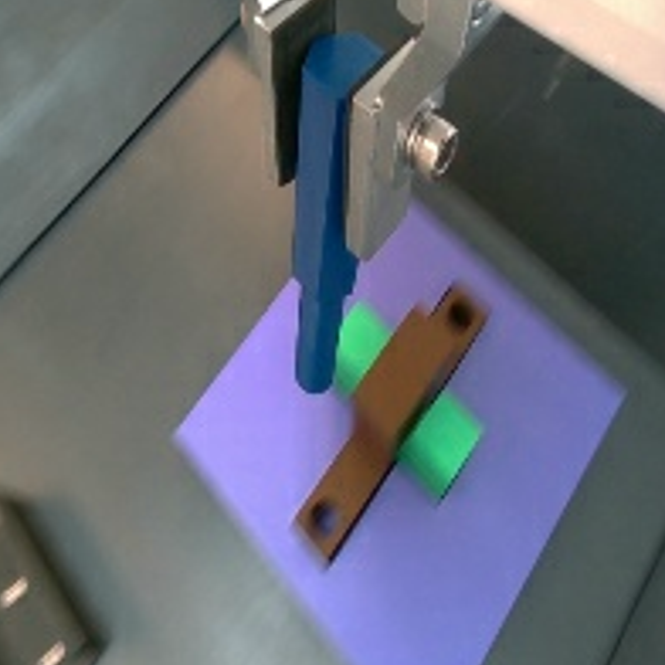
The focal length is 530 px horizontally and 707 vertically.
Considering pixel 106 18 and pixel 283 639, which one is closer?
pixel 283 639

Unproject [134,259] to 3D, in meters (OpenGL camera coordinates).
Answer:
(-0.188, 0.052, -0.490)

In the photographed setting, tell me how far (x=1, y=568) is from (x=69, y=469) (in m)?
0.07

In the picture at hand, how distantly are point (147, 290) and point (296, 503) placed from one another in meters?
0.22

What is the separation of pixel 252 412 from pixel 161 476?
0.10m

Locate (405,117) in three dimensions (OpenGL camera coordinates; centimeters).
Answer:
(1.5, 3.4, -11.1)

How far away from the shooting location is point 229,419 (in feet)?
1.28

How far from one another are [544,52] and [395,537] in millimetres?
283

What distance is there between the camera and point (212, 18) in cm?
55.2

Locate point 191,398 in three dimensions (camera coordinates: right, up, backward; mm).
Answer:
(-121, -42, -451)

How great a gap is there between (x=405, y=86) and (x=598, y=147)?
34.4 cm

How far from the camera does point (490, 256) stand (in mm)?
480

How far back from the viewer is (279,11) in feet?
0.41

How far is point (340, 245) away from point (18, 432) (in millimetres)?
408

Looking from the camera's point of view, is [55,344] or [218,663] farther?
[55,344]

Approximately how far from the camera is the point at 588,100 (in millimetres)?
384

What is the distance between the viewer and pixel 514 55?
404 mm

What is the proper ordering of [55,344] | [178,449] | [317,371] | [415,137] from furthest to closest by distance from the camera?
[55,344]
[178,449]
[317,371]
[415,137]

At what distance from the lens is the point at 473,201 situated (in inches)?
19.36

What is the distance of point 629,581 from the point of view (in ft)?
1.32

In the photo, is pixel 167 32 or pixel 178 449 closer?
pixel 178 449

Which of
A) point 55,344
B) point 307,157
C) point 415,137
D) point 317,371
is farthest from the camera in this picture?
point 55,344

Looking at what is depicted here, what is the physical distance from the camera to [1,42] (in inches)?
18.04
